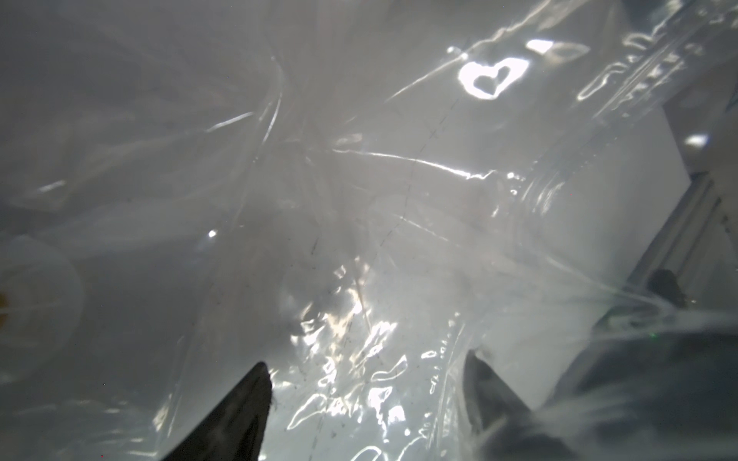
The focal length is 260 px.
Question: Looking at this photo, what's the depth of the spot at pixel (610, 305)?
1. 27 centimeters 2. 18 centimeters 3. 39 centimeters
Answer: 1.

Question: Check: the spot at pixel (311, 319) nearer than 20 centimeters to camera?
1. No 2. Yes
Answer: 2.

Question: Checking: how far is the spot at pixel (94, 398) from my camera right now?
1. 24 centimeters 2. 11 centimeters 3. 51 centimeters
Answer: 2.

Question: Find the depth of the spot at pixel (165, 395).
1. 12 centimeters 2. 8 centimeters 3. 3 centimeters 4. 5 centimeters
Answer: 1.

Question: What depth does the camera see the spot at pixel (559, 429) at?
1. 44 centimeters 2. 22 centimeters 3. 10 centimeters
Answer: 2.

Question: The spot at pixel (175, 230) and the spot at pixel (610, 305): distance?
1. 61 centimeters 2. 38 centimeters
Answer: 2.

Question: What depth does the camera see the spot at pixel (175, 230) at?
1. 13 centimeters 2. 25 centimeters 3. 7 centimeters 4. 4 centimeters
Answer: 1.

